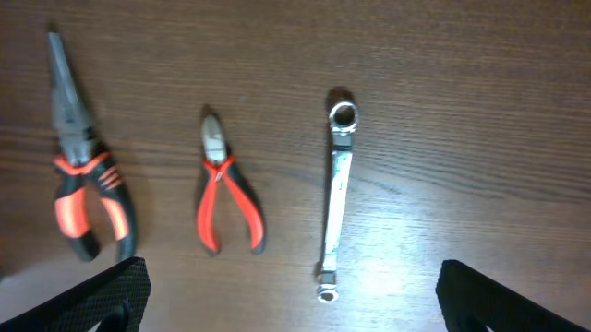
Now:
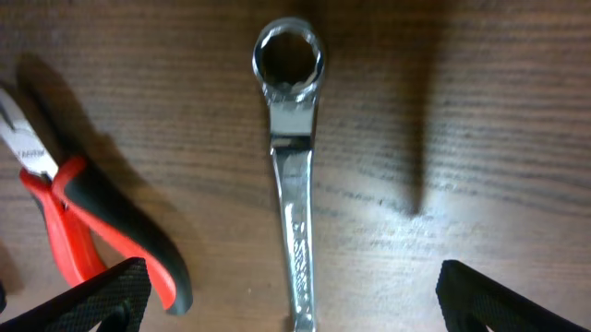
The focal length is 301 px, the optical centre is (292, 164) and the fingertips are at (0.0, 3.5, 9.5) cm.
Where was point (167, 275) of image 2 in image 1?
[260, 226]
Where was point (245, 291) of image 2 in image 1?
[296, 241]
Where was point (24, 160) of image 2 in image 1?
[208, 152]
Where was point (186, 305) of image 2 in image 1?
[262, 248]
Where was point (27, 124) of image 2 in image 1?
[219, 136]
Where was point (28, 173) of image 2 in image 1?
[207, 159]
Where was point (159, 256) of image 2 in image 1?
[258, 214]
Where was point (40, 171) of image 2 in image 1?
[214, 159]
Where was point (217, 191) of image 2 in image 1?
[295, 175]
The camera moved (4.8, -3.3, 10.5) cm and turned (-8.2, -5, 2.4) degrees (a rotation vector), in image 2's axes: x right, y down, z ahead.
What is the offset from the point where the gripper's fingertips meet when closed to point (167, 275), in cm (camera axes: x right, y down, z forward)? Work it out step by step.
Match in image 1: (260, 226)
Lens distortion: small
Corrected for the turn = (260, 226) rotated by (8.2, 5, -2.4) degrees = (288, 183)
Shift in x = 288 − 167 = 121 px
Pixels from centre = 288 − 292 = -4 px
Depth = (focal length × move right − pixels from centre × move ahead) ÷ shift = (301 × 4.8 − (-4) × 10.5) ÷ 121 = (1444.8 − (-42)) ÷ 121 = 1486.8 ÷ 121 = 12.3 cm
Right of the camera = (x − centre x) × depth ÷ focal length = (167 − 292) × 12.3 ÷ 301 = -5.1 cm
Down from the camera = (y − centre y) × depth ÷ focal length = (275 − 164) × 12.3 ÷ 301 = 4.5 cm
From the fingertips = (right, down, depth) − fingertips = (-5.1, 4.5, 12.3) − (0.0, 3.5, 9.5) = (-5.1, 1.0, 2.8) cm
Would closing now pinch that exact spot? no
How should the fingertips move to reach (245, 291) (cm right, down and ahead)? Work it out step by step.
Match in image 1: (296, 241)
Lens distortion: small
Corrected for the turn = (296, 241) rotated by (8.2, 5, -2.4) degrees = (324, 196)
Shift in y = 196 − 291 = -95 px
Pixels from centre = 196 − 164 = 32 px
Depth = (focal length × move down − pixels from centre × move ahead) ÷ shift = (301 × (-3.3) − 32 × 10.5) ÷ (-95) = (-993.3 − 336) ÷ (-95) = -1329.3 ÷ (-95) = 14.0 cm
Right of the camera = (x − centre x) × depth ÷ focal length = (245 − 292) × 14.0 ÷ 301 = -2.2 cm
Down from the camera = (y − centre y) × depth ÷ focal length = (291 − 164) × 14.0 ÷ 301 = 5.9 cm
From the fingertips = (right, down, depth) − fingertips = (-2.2, 5.9, 14.0) − (0.0, 3.5, 9.5) = (-2.2, 2.4, 4.5) cm
Would closing now pinch that exact spot? no
